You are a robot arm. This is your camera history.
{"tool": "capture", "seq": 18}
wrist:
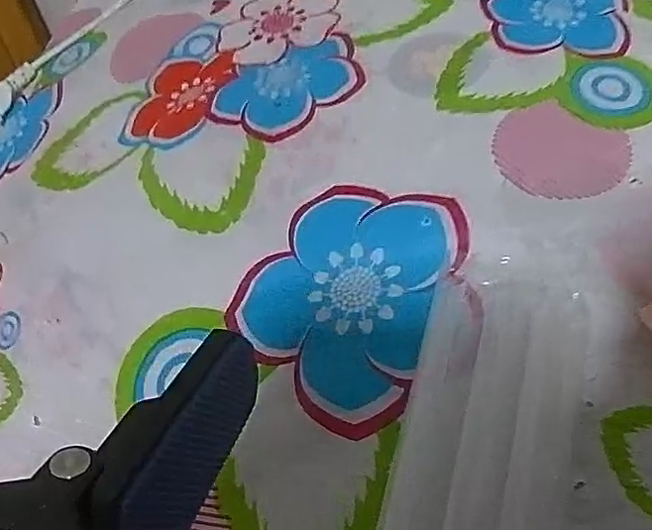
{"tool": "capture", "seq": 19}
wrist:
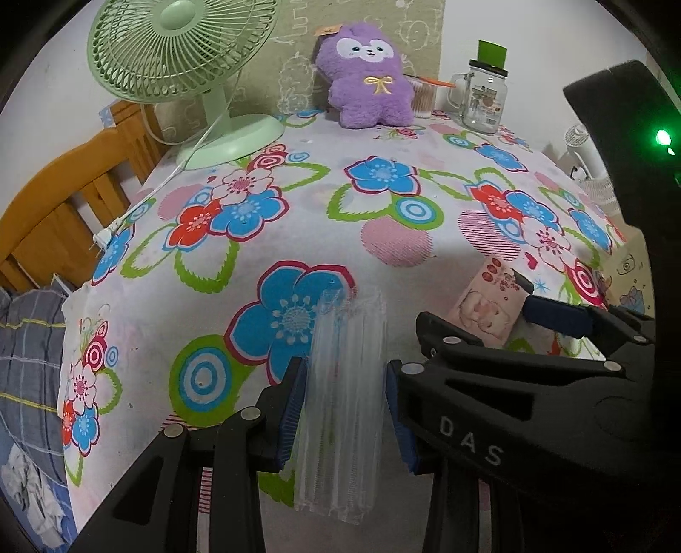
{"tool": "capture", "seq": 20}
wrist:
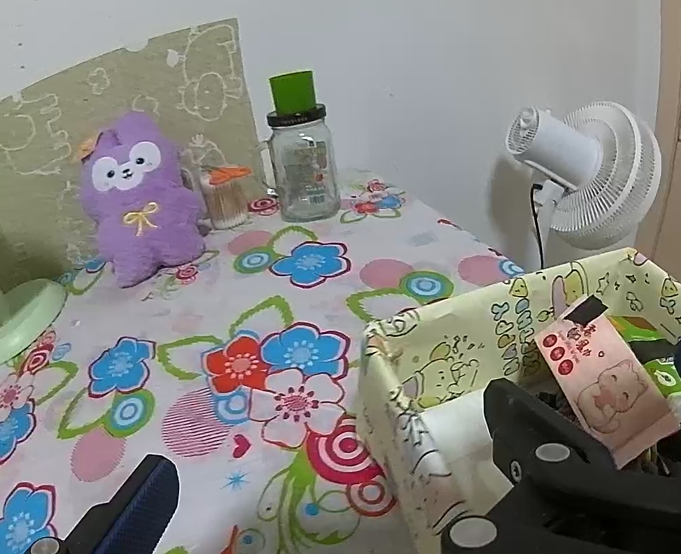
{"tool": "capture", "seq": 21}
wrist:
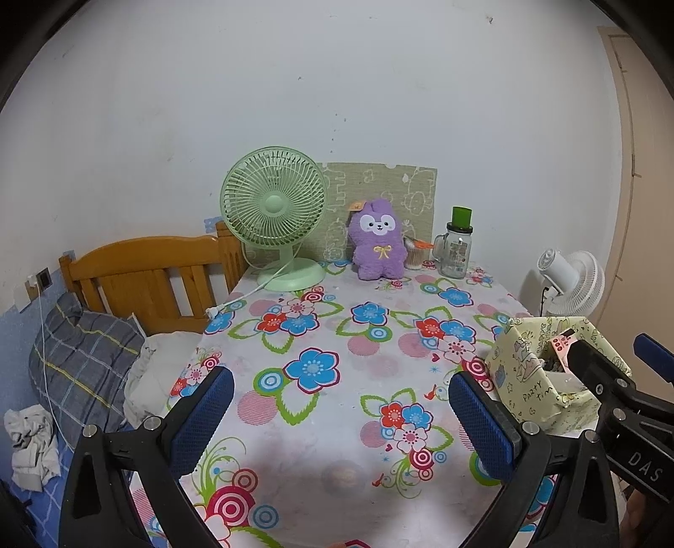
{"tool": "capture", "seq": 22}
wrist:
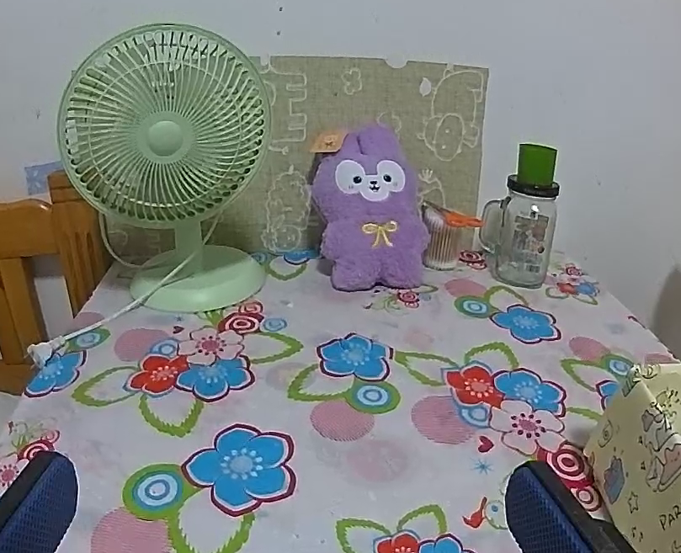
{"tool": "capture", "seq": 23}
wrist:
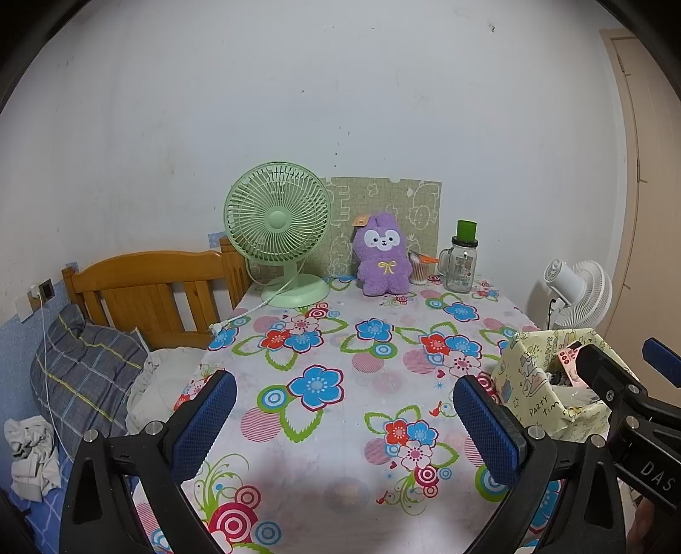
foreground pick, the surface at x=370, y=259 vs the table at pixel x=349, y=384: The table at pixel x=349, y=384
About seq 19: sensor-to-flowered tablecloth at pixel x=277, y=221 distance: 20.4 cm
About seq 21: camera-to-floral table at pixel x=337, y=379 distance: 35.8 cm
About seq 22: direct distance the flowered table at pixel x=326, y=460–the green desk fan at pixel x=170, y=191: 29.9 cm
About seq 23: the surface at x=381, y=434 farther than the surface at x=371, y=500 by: 8.0 cm
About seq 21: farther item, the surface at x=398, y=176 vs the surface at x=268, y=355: The surface at x=398, y=176
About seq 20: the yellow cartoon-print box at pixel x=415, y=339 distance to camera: 20.1 cm
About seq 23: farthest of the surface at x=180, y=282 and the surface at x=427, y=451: The surface at x=180, y=282
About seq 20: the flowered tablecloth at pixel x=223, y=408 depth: 29.2 cm
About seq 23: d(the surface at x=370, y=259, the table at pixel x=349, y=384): 34.3 cm
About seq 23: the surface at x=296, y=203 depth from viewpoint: 46.9 cm
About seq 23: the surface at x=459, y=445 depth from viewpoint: 26.4 cm
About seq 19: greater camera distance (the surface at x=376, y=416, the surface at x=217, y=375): The surface at x=217, y=375
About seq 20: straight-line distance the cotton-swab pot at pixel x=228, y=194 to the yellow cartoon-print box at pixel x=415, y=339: 40.9 cm
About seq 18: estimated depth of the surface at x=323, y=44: 29.0 cm
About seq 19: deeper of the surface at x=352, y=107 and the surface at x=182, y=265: The surface at x=352, y=107
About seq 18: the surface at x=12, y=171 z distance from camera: 28.8 cm
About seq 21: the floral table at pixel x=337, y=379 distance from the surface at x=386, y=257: 35.6 cm
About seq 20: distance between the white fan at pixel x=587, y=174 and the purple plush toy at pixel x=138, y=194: 68.5 cm
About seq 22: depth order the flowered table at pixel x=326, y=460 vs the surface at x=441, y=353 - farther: The surface at x=441, y=353
